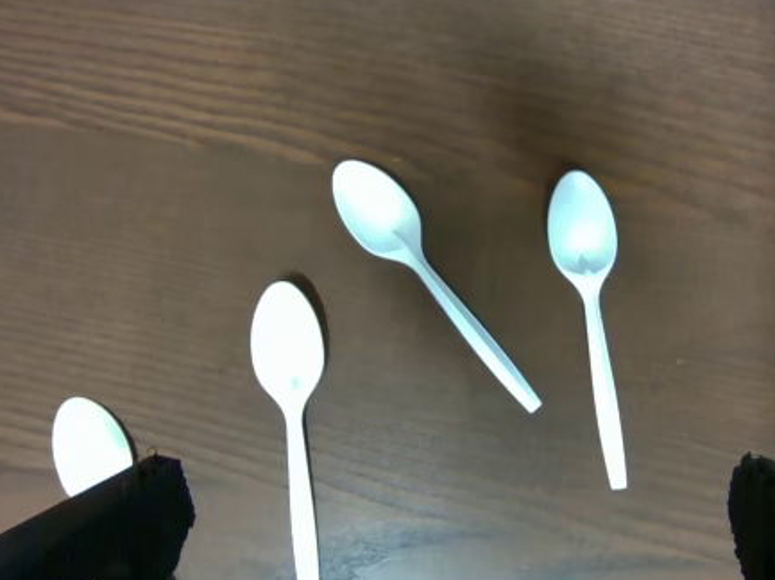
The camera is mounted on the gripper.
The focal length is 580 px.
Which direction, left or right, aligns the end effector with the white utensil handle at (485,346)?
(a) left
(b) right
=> (b) right
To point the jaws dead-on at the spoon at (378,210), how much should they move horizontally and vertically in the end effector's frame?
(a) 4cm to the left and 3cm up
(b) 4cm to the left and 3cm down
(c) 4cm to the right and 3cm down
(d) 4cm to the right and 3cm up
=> (b) 4cm to the left and 3cm down
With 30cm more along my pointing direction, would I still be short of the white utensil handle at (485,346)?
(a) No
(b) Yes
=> (a) No
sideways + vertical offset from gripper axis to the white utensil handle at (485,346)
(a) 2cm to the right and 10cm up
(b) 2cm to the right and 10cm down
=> (b) 2cm to the right and 10cm down
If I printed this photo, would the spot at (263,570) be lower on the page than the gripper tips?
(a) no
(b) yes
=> (b) yes
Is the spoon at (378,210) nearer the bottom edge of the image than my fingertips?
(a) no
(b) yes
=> (a) no
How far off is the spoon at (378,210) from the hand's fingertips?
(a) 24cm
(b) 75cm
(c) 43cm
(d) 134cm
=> (a) 24cm
